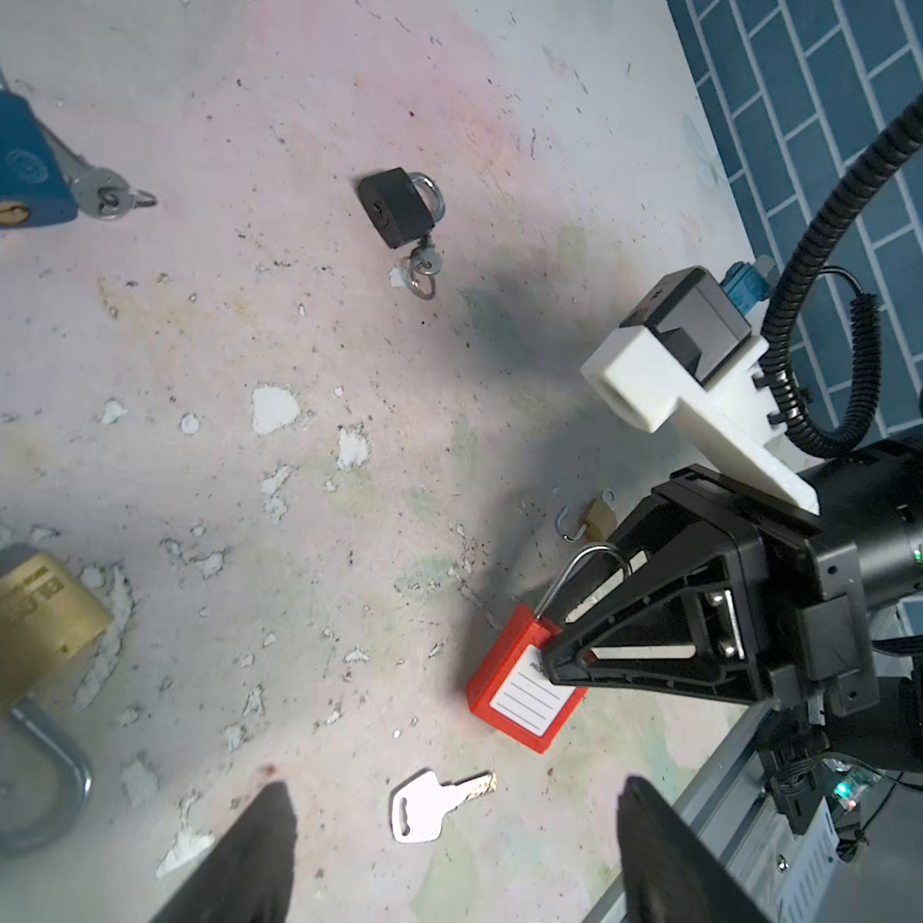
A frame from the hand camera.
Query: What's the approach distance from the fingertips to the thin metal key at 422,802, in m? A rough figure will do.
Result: About 0.07 m along the axis.
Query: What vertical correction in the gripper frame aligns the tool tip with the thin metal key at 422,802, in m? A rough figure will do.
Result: Go 0.11 m down.
